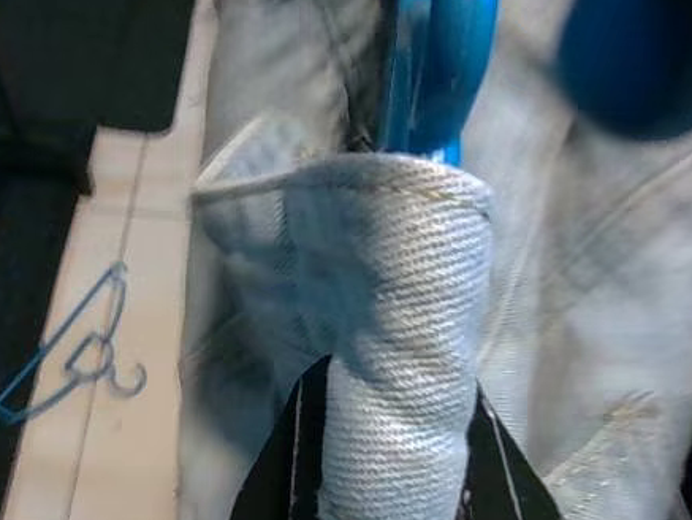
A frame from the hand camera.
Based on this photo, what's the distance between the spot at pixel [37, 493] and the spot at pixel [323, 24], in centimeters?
89.1
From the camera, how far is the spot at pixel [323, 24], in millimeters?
144
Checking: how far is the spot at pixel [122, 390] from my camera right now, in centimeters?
93.1
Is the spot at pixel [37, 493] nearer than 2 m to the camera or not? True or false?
true
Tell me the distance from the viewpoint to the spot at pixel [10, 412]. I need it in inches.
34.5
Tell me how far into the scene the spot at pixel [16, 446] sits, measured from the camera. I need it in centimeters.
85.9
